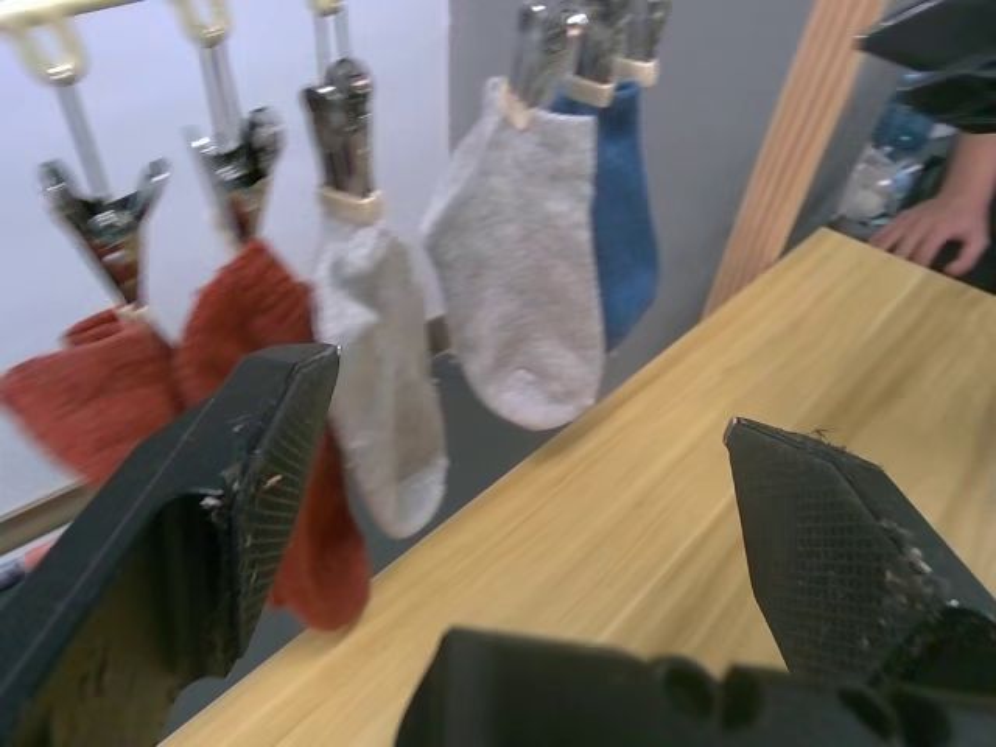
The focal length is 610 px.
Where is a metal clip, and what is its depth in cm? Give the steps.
Pixel: (237, 170)
Endpoints: (210, 187), (276, 158)
Apparent span = √((276 − 210)² + (187 − 158)²) = 72 px
True span ≈ 2.2 cm
Distance from the camera = focal length × true span ÷ apparent span = 610 × 2.2 ÷ 72 = 18.6 cm
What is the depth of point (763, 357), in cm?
42.7
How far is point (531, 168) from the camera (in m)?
0.26
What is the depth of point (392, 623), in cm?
30.5
